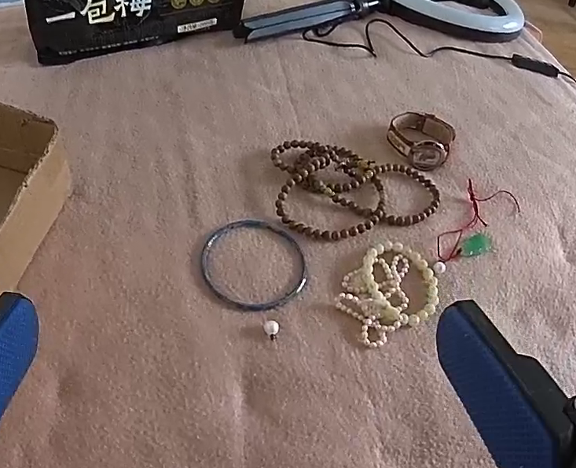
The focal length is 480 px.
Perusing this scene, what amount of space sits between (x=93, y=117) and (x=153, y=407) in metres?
0.263

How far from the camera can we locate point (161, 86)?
17.01 inches

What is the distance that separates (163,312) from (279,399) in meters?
0.089

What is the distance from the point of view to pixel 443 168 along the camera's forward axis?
408mm

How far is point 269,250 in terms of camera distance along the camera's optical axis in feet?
1.084

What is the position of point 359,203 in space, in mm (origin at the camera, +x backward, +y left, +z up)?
(-369, -55, 23)

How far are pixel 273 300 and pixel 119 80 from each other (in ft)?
0.892

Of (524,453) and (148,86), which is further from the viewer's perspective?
(148,86)

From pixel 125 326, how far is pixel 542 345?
282 mm

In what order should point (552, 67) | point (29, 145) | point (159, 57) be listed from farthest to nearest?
1. point (552, 67)
2. point (159, 57)
3. point (29, 145)

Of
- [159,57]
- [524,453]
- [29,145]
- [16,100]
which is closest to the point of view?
[524,453]

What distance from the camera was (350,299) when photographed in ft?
1.002

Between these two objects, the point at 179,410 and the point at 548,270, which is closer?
the point at 179,410

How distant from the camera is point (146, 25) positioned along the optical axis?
456 mm

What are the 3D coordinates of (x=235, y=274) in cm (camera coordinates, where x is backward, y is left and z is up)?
(-31.5, 3.4, -2.6)

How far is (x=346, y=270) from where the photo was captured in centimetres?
32.9

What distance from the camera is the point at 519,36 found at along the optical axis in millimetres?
616

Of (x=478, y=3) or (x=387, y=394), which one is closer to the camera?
(x=387, y=394)

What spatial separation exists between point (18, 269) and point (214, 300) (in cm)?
12.7

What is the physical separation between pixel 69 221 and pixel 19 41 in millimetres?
287

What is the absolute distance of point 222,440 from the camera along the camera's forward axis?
0.247m

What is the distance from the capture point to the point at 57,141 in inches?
11.23

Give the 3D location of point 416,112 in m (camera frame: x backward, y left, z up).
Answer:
(-0.454, -0.128, 0.115)
